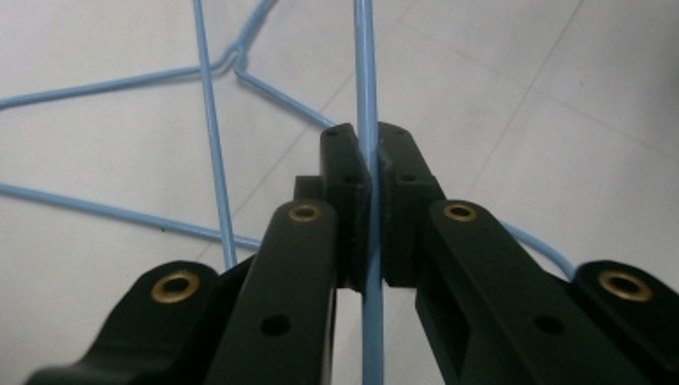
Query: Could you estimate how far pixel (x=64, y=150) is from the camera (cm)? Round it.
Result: 20 cm.
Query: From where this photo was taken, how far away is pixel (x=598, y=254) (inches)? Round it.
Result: Looks like 7 in.
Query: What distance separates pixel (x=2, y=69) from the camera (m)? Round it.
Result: That's 0.23 m.
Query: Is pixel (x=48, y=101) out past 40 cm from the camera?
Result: No
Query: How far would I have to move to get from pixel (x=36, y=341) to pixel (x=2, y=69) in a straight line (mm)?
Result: 168 mm
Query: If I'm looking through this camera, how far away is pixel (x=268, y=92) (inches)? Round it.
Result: It's roughly 9 in from the lens.
